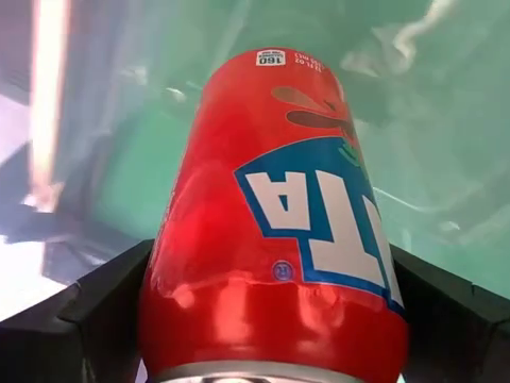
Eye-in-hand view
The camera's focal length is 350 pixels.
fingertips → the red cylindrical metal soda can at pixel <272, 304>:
48 mm.
